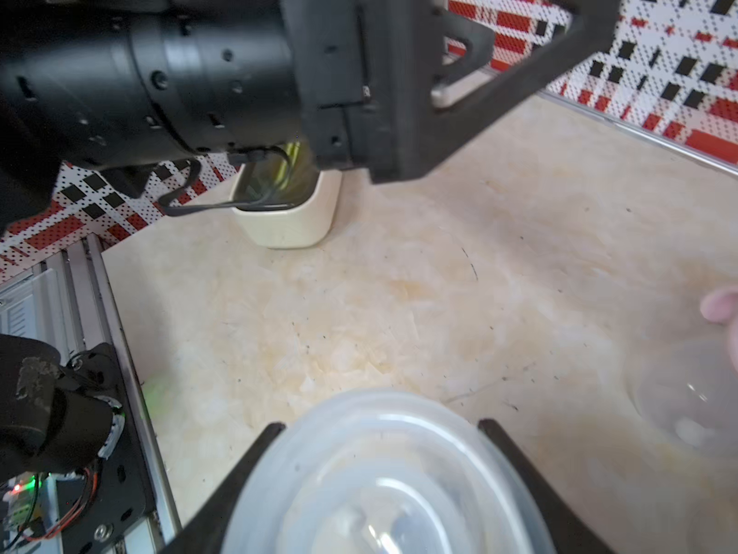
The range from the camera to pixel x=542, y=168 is 44.0 cm.
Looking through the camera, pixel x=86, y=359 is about 36.8 cm away.
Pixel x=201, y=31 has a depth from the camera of 10.6 cm.
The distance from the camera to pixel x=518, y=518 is 6.6 cm.
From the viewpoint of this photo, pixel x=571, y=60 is 9.7 cm away.
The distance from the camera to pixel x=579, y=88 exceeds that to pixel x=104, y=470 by 21.8 cm.
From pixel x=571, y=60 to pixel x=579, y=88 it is 57.5 cm.
